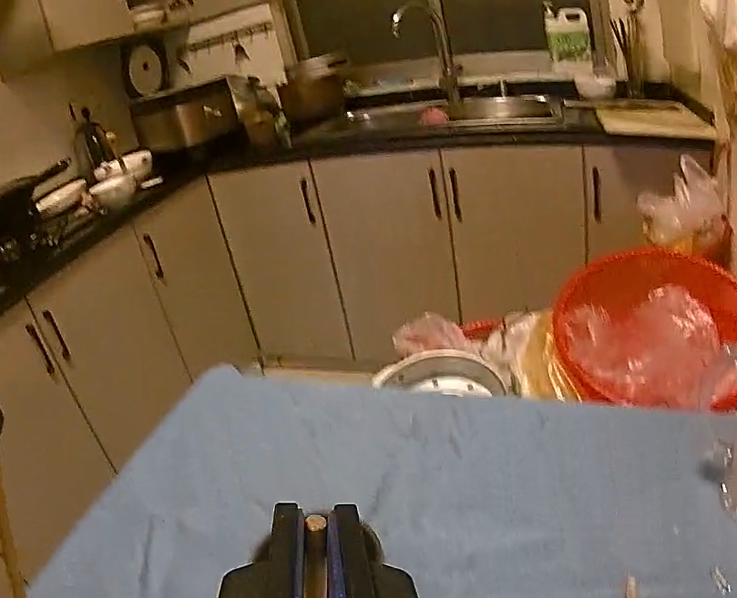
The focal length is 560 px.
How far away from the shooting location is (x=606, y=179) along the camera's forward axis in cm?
127.8

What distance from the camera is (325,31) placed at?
1934 mm

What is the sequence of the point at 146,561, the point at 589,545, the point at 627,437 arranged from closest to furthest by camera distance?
the point at 589,545
the point at 146,561
the point at 627,437

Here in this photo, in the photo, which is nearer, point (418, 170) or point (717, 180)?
point (717, 180)

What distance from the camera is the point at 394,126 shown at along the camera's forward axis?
5.026 feet

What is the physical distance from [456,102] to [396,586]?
173.0 centimetres

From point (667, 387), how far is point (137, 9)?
202.9 cm

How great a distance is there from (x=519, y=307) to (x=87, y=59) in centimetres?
173.4

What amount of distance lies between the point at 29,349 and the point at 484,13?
1730 mm

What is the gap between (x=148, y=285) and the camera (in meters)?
1.420

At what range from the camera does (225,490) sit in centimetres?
49.7

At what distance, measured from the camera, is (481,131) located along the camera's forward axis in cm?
134.2

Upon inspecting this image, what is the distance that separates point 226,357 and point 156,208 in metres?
0.561

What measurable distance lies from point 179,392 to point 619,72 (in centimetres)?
169.8

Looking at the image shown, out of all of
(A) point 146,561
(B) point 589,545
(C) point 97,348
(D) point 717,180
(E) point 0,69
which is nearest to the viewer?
(B) point 589,545

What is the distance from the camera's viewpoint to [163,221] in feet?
4.816

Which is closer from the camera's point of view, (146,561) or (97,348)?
(146,561)

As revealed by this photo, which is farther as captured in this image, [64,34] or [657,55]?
[657,55]

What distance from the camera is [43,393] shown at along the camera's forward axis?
1073 mm

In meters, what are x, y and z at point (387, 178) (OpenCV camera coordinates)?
(0.055, -0.324, 1.483)

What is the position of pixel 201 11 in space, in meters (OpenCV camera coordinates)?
(-0.602, -1.135, 1.893)

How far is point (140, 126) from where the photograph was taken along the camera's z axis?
1.601 meters

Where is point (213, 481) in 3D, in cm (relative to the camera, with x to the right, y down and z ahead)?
(-15.0, 17.7, 51.1)
